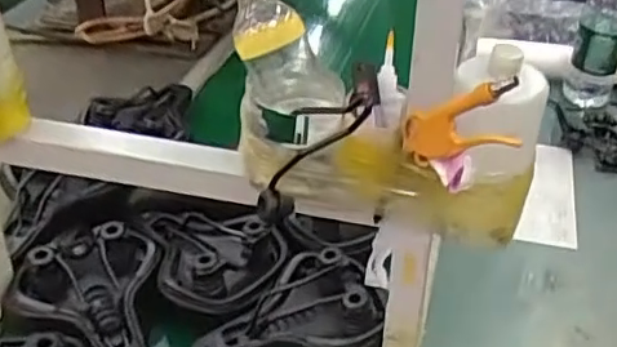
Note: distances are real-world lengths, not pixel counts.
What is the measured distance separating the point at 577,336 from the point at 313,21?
1985 millimetres

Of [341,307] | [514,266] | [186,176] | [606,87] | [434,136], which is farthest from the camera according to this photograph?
[606,87]

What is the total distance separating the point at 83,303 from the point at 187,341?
14.8cm

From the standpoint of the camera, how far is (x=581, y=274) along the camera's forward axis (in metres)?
1.12

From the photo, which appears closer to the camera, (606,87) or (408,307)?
(408,307)

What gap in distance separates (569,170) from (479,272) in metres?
0.35

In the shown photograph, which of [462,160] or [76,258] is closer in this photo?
[462,160]

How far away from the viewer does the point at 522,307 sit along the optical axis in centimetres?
106.4

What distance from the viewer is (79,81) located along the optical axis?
68.19 inches

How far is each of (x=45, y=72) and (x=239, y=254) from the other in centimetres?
86.2

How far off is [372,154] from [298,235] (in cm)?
42.0

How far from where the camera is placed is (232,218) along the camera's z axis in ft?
3.64

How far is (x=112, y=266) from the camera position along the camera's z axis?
106.8 centimetres

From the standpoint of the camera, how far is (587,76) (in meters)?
1.51

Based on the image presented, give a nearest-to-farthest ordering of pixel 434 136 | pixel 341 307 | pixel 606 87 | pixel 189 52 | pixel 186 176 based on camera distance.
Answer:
pixel 434 136
pixel 186 176
pixel 341 307
pixel 606 87
pixel 189 52

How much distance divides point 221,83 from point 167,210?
0.44 meters

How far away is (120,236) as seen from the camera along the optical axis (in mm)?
1080

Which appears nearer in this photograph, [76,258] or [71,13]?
[76,258]

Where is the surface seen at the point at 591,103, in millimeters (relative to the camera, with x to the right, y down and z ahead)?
(619, -151, 1535)

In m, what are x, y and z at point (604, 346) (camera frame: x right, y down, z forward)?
(0.423, 0.249, 1.015)

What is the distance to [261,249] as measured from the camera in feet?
3.57

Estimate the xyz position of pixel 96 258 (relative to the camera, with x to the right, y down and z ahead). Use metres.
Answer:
(-0.280, 0.114, 1.071)

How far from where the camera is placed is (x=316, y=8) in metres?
2.73
